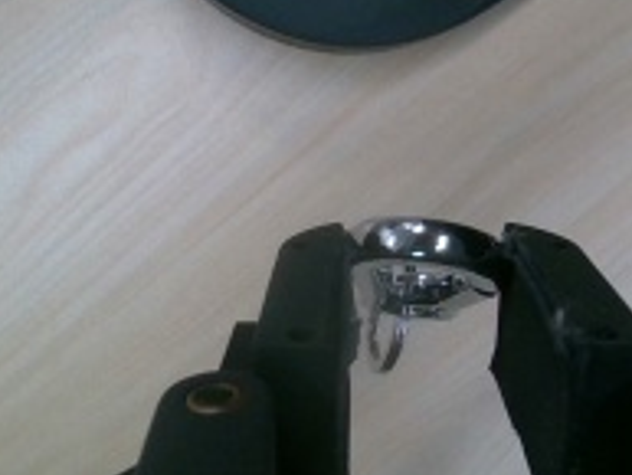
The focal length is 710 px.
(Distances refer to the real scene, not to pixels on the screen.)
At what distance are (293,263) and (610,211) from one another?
7.95 inches

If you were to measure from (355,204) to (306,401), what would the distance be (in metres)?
0.182

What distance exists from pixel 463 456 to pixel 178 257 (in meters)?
0.133

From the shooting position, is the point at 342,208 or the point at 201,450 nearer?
the point at 201,450

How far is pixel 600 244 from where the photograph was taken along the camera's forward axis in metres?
0.262

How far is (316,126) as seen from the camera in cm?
24.8

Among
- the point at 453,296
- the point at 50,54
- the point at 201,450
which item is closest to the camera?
the point at 201,450

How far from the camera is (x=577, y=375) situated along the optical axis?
0.074m

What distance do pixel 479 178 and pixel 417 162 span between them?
0.078ft

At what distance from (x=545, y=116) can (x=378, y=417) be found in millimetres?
128

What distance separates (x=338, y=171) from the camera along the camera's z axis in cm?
25.2

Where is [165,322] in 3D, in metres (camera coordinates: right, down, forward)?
(-0.053, 0.030, 0.256)

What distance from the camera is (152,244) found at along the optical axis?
251 millimetres

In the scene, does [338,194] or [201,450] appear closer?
[201,450]

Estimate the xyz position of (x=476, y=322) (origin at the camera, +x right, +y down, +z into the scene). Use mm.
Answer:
(61, 32, 264)

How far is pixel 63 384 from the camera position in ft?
0.846

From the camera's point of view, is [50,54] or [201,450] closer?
[201,450]

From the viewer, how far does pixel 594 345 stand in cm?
7.3

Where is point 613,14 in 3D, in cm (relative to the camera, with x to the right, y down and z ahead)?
(10.7, -8.0, 24.9)

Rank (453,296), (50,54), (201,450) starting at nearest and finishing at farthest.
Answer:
(201,450) < (453,296) < (50,54)

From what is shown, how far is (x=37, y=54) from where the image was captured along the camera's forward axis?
23.9 cm

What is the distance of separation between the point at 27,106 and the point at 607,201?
20.7cm

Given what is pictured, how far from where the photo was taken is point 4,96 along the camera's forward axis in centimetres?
24.0
